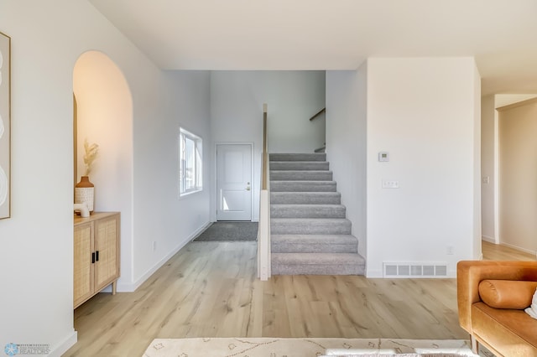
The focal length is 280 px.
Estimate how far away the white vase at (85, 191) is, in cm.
261.5
